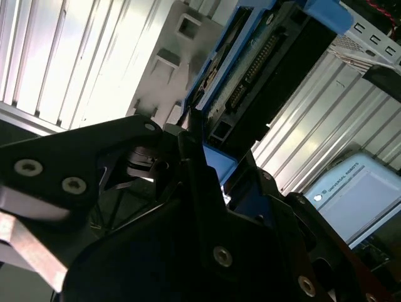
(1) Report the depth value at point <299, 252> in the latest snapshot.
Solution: 0.079 metres or so.
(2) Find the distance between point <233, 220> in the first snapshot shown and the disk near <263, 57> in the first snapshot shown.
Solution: That's roughly 0.072 metres.
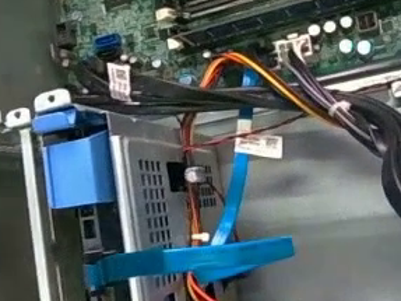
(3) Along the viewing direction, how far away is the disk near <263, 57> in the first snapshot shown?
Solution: Close to 0.111 metres.
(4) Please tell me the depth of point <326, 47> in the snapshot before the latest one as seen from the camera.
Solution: Somewhere near 0.103 metres.
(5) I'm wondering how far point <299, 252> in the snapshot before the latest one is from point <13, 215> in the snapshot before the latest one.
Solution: It comes to 0.083 metres.
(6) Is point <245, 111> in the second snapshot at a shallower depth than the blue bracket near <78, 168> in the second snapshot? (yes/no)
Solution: No.
